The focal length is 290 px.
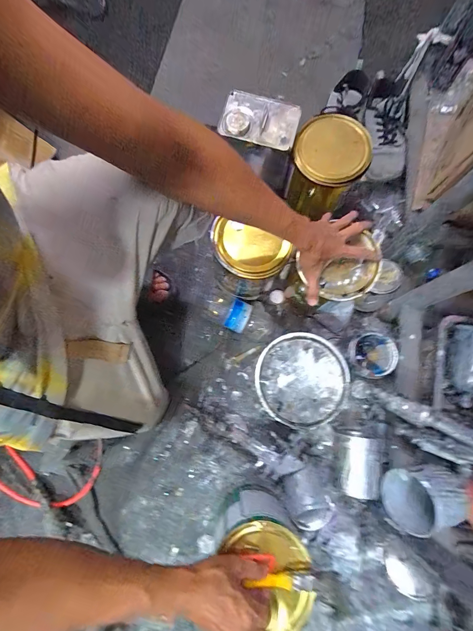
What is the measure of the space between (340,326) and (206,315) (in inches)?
12.89

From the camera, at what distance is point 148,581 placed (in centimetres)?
34.6

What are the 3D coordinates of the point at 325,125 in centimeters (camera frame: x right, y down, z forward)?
(18.7, -39.7, 61.0)

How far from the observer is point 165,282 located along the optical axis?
72.8 centimetres

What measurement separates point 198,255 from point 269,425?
455 mm

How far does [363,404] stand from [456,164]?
1.764 feet

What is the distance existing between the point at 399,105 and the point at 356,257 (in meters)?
0.49

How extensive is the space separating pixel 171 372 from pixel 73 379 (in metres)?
0.25

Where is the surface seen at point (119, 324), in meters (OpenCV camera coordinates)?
(-0.188, 0.015, 0.470)

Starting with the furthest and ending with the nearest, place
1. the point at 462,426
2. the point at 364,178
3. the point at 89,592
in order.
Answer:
the point at 364,178 > the point at 462,426 > the point at 89,592

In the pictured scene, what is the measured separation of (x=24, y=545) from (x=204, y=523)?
41.6cm

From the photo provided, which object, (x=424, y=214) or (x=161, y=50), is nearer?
(x=424, y=214)

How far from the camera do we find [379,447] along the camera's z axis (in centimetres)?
59.7

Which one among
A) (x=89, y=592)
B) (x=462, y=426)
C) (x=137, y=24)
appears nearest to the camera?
(x=89, y=592)

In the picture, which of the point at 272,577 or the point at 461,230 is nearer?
the point at 272,577

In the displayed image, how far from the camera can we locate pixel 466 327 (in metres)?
0.49

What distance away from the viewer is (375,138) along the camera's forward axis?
74.2 centimetres

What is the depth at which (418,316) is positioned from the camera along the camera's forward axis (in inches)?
23.00

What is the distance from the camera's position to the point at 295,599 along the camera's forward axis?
46.3 cm

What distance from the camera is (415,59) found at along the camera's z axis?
68.2 cm

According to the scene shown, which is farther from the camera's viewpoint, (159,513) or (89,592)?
(159,513)

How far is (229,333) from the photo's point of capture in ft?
2.35

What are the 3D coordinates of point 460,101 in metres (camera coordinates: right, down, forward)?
(0.514, -0.491, 0.668)
